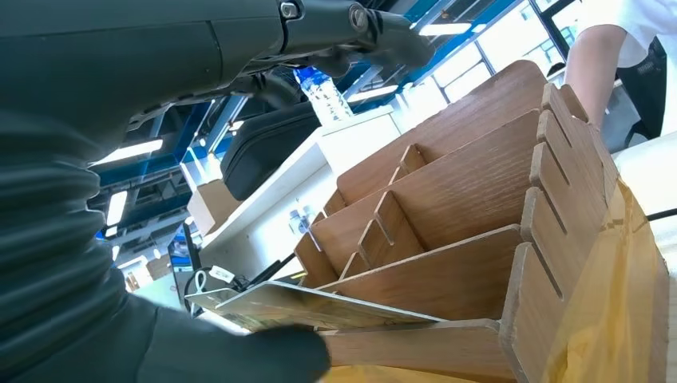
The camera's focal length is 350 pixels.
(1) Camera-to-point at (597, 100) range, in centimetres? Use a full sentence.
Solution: In this image, the depth of the point at (597, 100) is roughly 56.4 cm.
